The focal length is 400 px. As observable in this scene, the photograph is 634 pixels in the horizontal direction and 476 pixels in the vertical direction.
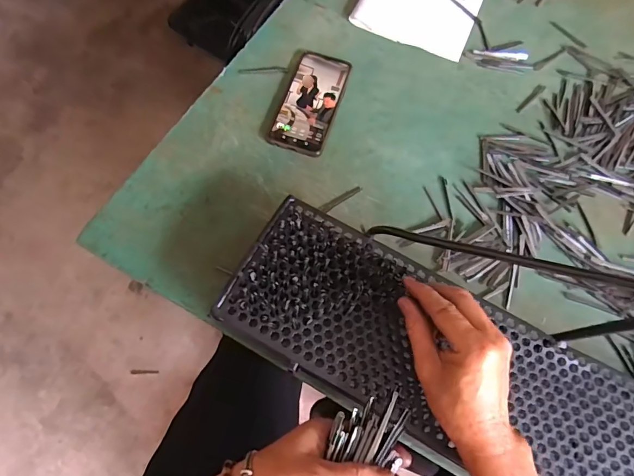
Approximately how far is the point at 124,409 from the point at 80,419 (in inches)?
4.18

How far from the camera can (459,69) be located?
590 millimetres

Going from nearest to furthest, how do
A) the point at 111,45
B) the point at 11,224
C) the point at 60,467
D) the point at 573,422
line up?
1. the point at 573,422
2. the point at 60,467
3. the point at 11,224
4. the point at 111,45

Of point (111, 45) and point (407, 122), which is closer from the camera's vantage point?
point (407, 122)

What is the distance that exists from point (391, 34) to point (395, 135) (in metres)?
0.19

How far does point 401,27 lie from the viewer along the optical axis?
613 mm

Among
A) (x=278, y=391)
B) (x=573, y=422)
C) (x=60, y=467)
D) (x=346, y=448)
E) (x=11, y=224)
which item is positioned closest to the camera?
(x=346, y=448)

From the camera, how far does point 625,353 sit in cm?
44.1

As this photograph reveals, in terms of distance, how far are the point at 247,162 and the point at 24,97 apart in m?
1.19

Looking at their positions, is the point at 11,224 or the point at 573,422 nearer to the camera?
the point at 573,422

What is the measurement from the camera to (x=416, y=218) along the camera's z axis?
488mm

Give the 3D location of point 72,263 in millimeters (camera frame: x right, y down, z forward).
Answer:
(-653, 67, 1060)

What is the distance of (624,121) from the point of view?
55.6 centimetres

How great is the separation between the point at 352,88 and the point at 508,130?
22.4 cm

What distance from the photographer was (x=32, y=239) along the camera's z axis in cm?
115.1

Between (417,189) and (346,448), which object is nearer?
(346,448)

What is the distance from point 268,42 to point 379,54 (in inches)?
6.45

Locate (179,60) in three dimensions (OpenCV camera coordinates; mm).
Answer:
(-436, -562, 1256)

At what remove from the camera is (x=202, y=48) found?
136.1 cm

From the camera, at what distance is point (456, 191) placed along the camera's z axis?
0.51m

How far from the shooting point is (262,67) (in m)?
0.57

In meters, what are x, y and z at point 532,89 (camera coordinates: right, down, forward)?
(0.316, -0.218, 0.580)

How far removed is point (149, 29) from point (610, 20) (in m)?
1.37
